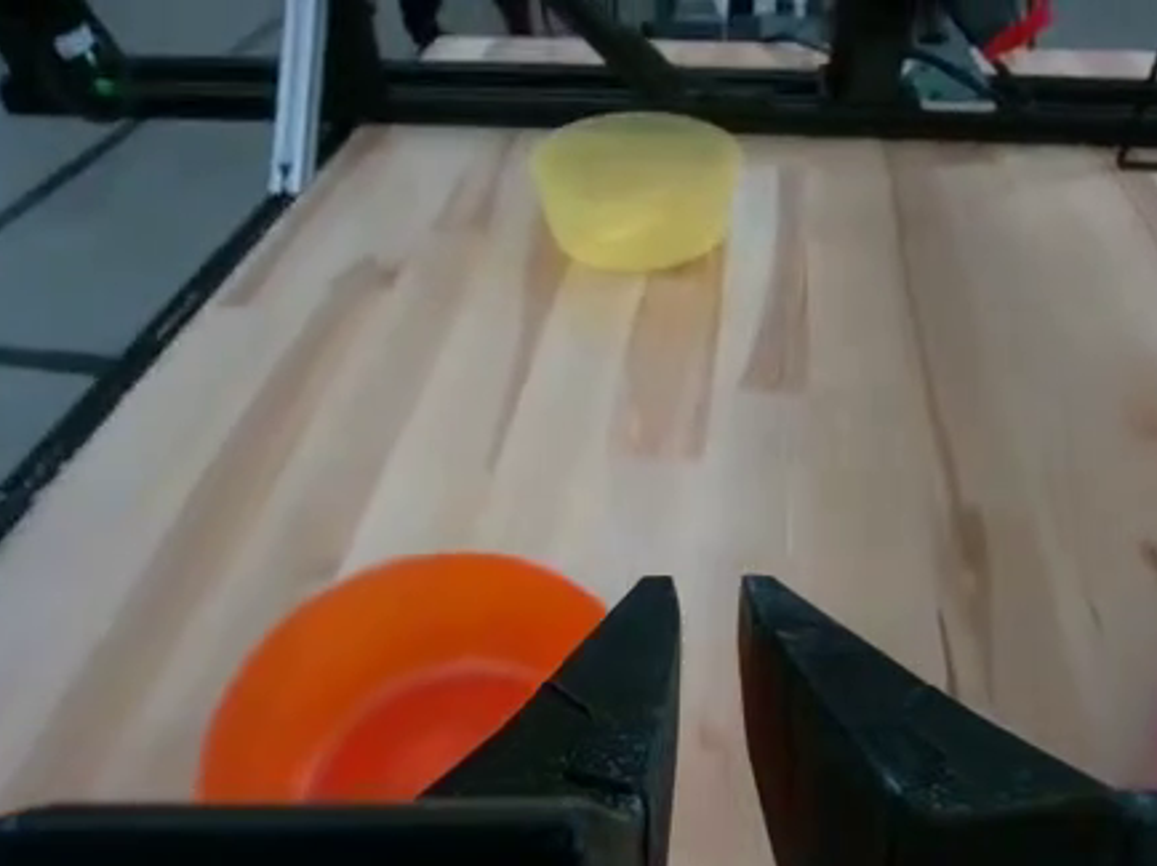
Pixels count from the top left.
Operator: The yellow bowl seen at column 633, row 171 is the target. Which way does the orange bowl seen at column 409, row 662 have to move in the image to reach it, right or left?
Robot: right
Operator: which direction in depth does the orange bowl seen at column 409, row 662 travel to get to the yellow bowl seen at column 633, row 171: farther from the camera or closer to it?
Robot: farther
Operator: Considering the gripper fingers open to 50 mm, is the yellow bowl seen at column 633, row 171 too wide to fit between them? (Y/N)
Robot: Y
